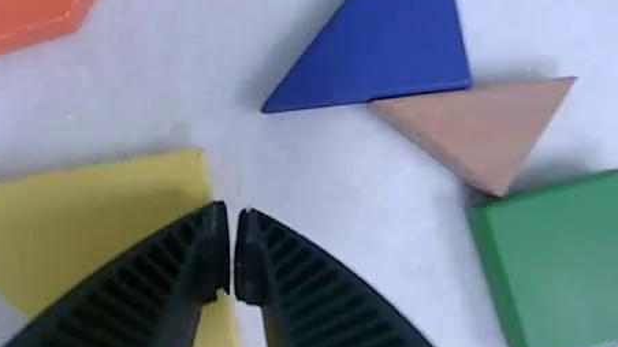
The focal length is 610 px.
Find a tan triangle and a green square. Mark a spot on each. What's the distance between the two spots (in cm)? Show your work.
Tan triangle: pixel (479, 127), depth ≈ 14.8 cm
Green square: pixel (568, 264), depth ≈ 14.5 cm
Difference in the image plane ≈ 3.7 cm
Depth difference = 14.8 - 14.5 = 0.3 cm
Distance = √(difference in the image plane² + depth difference²) = √(3.7² + 0.3²) = 3.7 cm
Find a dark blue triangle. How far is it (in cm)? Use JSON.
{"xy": [383, 25], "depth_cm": 14.8}
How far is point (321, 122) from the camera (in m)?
0.15
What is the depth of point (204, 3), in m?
0.15
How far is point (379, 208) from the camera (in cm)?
15.0
